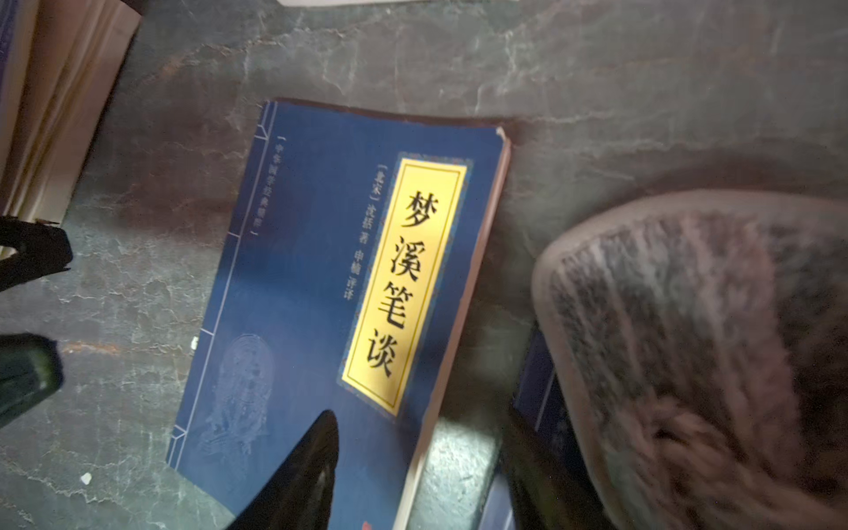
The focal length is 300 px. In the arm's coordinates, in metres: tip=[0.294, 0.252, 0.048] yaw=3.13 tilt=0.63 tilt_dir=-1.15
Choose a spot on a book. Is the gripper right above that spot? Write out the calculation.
Book: at (363, 214)
Going straight down, the gripper lands at: (438, 402)
Offset right in the picture ≈ -0.036 m
Offset up in the picture ≈ 0.075 m
Picture right, in the arm's axes = (cos(yaw), sin(yaw)) = (cos(3.13), sin(3.13)) = (-1.000, 0.012)
Picture up, in the arm's axes = (-sin(yaw), cos(yaw)) = (-0.012, -1.000)
Move = offset right × picture right + offset up × picture up = -0.036 × (-1.000, 0.012) + 0.075 × (-0.012, -1.000) = (0.035, -0.075) m
Target = tip + move = (0.294, 0.252) + (0.035, -0.075) = (0.329, 0.177) m
Length of the move = √(0.035² + (-0.075)²) = 0.083 m
Lined up (within 0.02 m)? 0.083 ≥ 0.02, so no
